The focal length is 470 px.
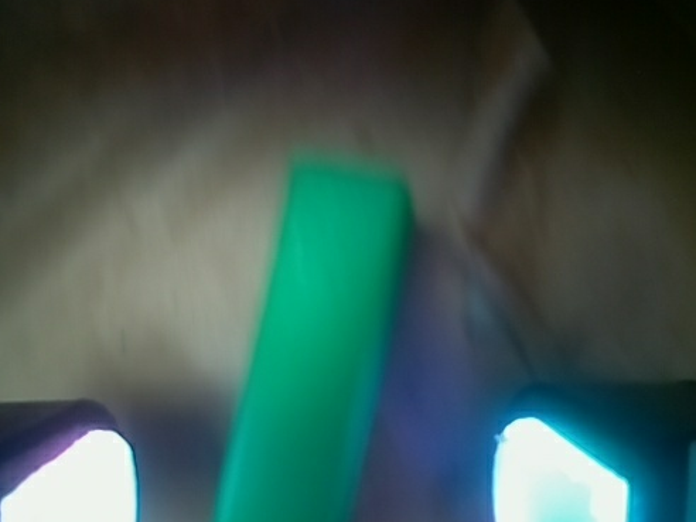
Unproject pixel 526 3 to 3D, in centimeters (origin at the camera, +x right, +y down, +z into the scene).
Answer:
(3.6, -5.2, 9.5)

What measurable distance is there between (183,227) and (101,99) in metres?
0.04

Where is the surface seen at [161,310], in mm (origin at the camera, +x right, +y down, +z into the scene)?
(-39, 11, 96)

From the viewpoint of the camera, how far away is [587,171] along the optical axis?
0.303ft

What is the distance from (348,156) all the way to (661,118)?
61mm

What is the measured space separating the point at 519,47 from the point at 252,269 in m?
0.07

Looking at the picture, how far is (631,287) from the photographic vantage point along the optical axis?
90 millimetres

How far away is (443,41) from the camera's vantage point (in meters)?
0.10

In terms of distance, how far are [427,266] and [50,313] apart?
83 millimetres

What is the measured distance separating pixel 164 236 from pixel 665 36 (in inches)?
4.32

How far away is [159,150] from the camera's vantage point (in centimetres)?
9.8

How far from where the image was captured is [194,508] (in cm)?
9.2

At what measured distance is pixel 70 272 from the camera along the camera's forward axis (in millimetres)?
97

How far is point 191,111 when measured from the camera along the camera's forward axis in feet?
0.32

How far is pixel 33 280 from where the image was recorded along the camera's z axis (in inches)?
3.84

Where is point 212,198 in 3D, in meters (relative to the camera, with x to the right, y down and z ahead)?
(-0.028, -0.013, 0.097)

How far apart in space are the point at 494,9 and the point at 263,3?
0.05m

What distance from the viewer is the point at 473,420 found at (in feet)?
0.30
